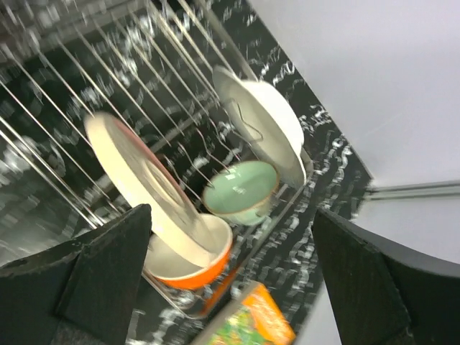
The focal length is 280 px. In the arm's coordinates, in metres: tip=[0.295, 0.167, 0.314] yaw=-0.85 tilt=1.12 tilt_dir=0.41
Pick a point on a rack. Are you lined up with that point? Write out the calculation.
Rack: pixel (72, 86)
Where the gripper would land if it went straight down: (161, 216)
Gap right in the picture ≈ -0.072 m
Gap up in the picture ≈ 0.186 m
Picture right, in the arm's axes = (cos(yaw), sin(yaw)) = (cos(-0.85), sin(-0.85)) = (0.660, -0.751)
Picture up, in the arm's axes = (-sin(yaw), cos(yaw)) = (0.751, 0.660)
Move = gap right × picture right + gap up × picture up = -0.072 × (0.660, -0.751) + 0.186 × (0.751, 0.660) = (0.092, 0.177) m
Goal = tip + move = (0.295, 0.167) + (0.092, 0.177) = (0.387, 0.344) m
Length of the move = √(0.092² + 0.177²) = 0.199 m
Lined up (within 0.02 m)? 0.199 ≥ 0.02, so no
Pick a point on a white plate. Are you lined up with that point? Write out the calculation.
White plate: pixel (262, 122)
Where the gripper would land if it went straight down: (161, 216)
Gap right in the picture ≈ 0.178 m
Gap up in the picture ≈ 0.142 m
Picture right, in the arm's axes = (cos(yaw), sin(yaw)) = (cos(-0.85), sin(-0.85)) = (0.660, -0.751)
Picture up, in the arm's axes = (-sin(yaw), cos(yaw)) = (0.751, 0.660)
Move = gap right × picture right + gap up × picture up = 0.178 × (0.660, -0.751) + 0.142 × (0.751, 0.660) = (0.224, -0.040) m
Goal = tip + move = (0.295, 0.167) + (0.224, -0.040) = (0.519, 0.127) m
Length of the move = √(0.224² + (-0.040)²) = 0.228 m
Lined up (within 0.02 m)? 0.228 ≥ 0.02, so no
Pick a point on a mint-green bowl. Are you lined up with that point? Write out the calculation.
Mint-green bowl: pixel (241, 190)
Where the gripper would land if it went straight down: (161, 216)
Gap right in the picture ≈ 0.173 m
Gap up in the picture ≈ 0.045 m
Picture right, in the arm's axes = (cos(yaw), sin(yaw)) = (cos(-0.85), sin(-0.85)) = (0.660, -0.751)
Picture up, in the arm's axes = (-sin(yaw), cos(yaw)) = (0.751, 0.660)
Move = gap right × picture right + gap up × picture up = 0.173 × (0.660, -0.751) + 0.045 × (0.751, 0.660) = (0.148, -0.100) m
Goal = tip + move = (0.295, 0.167) + (0.148, -0.100) = (0.443, 0.067) m
Length of the move = √(0.148² + (-0.100)²) = 0.179 m
Lined up (within 0.02 m)? 0.179 ≥ 0.02, so no
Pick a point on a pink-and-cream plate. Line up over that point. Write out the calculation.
Pink-and-cream plate: pixel (136, 172)
Where the gripper would land if it went straight down: (161, 216)
Gap right in the picture ≈ -0.019 m
Gap up in the picture ≈ 0.039 m
Picture right, in the arm's axes = (cos(yaw), sin(yaw)) = (cos(-0.85), sin(-0.85)) = (0.660, -0.751)
Picture up, in the arm's axes = (-sin(yaw), cos(yaw)) = (0.751, 0.660)
Move = gap right × picture right + gap up × picture up = -0.019 × (0.660, -0.751) + 0.039 × (0.751, 0.660) = (0.017, 0.040) m
Goal = tip + move = (0.295, 0.167) + (0.017, 0.040) = (0.312, 0.207) m
Length of the move = √(0.017² + 0.040²) = 0.043 m
Lined up to begin with (within 0.02 m)? 0.043 ≥ 0.02, so no
